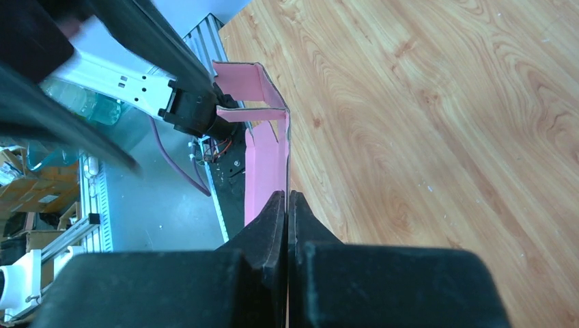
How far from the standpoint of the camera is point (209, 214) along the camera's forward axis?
0.56 metres

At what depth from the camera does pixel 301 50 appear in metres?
0.53

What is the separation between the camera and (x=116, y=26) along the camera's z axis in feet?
0.49

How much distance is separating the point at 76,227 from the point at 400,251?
931mm

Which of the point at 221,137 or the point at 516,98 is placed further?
the point at 221,137

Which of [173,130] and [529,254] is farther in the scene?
[173,130]

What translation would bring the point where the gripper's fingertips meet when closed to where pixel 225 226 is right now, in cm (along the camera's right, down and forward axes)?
(-10.4, 9.8, 38.2)

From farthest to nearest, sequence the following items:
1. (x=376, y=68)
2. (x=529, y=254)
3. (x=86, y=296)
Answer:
(x=376, y=68) → (x=529, y=254) → (x=86, y=296)

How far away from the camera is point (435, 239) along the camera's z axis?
1.188 ft

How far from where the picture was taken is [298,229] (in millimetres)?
91

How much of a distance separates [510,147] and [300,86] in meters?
0.32

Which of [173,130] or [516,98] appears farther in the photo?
[173,130]

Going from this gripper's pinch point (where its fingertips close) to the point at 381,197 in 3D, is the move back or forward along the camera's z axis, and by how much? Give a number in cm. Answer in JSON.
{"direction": "forward", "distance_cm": 25.7}

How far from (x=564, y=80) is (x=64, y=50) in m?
0.47

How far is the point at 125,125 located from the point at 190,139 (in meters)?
0.28

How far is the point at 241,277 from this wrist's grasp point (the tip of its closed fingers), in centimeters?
11.1

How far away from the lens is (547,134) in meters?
0.33

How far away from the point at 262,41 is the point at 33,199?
9.231 feet

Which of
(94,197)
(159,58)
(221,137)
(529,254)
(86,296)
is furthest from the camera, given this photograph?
(94,197)

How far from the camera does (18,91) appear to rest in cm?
10.6

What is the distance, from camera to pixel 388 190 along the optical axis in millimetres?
403

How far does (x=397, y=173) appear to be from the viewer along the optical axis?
0.40 meters

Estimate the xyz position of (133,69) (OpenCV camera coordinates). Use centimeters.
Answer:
(-22.4, -13.6, 42.6)

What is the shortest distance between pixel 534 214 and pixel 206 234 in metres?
0.49

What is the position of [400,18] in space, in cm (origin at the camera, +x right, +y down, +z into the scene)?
(17.4, -22.0, 44.5)

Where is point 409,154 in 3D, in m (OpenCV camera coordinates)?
(0.168, -0.010, 0.399)

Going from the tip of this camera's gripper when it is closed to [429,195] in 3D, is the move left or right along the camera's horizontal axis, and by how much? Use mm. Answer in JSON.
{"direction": "right", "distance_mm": 190}
